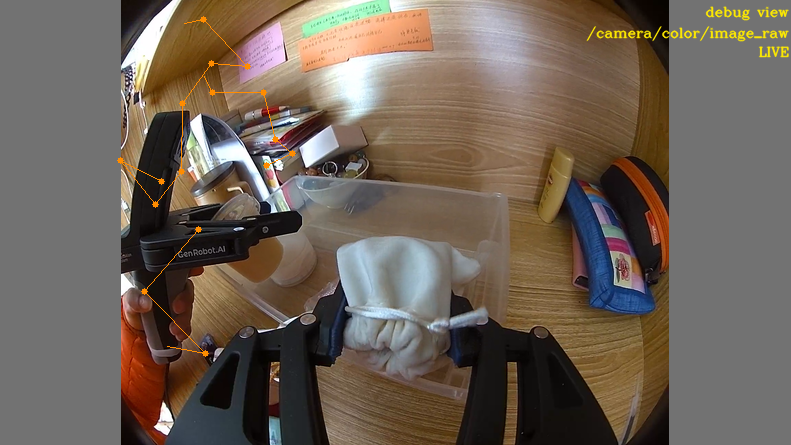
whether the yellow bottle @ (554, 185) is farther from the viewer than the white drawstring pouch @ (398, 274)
yes
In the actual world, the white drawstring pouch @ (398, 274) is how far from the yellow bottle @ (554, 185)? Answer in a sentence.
distance from the white drawstring pouch @ (398, 274) to the yellow bottle @ (554, 185) is roughly 24.0cm
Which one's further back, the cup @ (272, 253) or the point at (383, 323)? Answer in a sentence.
Between the cup @ (272, 253) and the point at (383, 323), the object deeper in the scene is the cup @ (272, 253).
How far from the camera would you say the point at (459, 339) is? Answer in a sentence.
The z-distance from the camera to the point at (459, 339) is 7.1cm.
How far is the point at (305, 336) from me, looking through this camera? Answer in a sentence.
Relative to the camera, the point at (305, 336) sits at a depth of 6.6cm.
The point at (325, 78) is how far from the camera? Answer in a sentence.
Relative to the camera, the point at (325, 78) sits at a depth of 25.7cm.
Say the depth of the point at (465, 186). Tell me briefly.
The point at (465, 186) lies at roughly 30.4cm from the camera.
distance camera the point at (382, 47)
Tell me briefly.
The point at (382, 47) is at a depth of 20.4cm.
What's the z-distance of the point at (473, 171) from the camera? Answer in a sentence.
Seen from the camera, the point at (473, 171) lies at a depth of 28.4cm.
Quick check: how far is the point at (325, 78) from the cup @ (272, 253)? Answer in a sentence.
The distance separating the point at (325, 78) and the cup @ (272, 253) is roughly 26.9cm.
